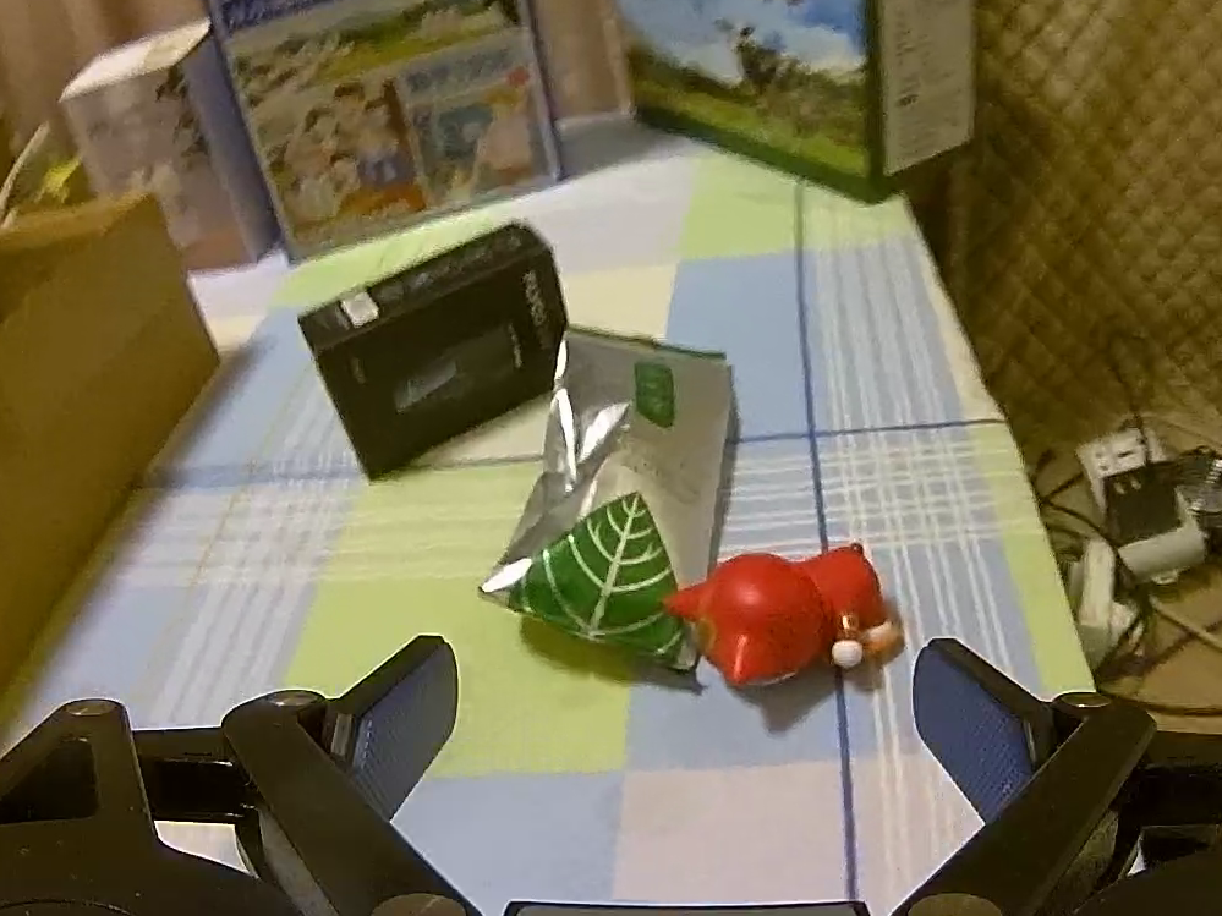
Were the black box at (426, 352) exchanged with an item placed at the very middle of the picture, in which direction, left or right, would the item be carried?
Left.
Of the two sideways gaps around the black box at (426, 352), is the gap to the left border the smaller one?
Yes.
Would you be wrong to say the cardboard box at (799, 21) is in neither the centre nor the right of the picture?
Yes.
